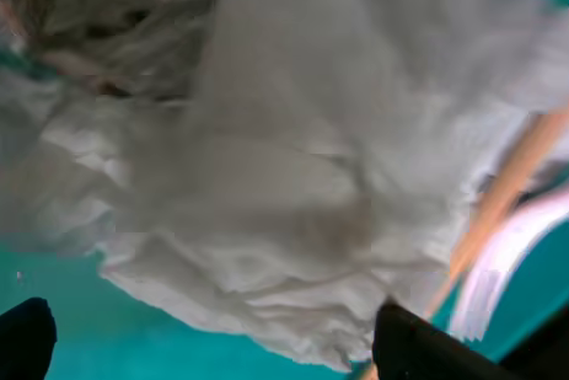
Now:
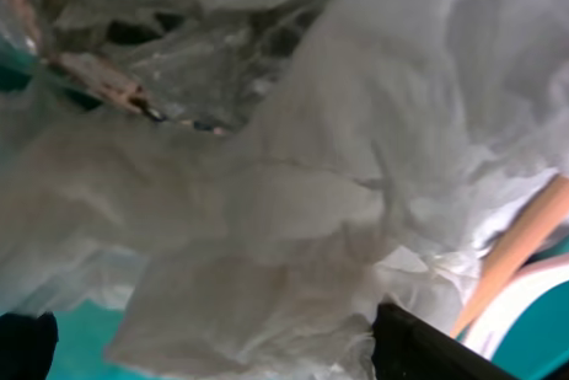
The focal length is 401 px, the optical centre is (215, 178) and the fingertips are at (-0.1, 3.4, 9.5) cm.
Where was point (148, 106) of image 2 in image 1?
[119, 89]
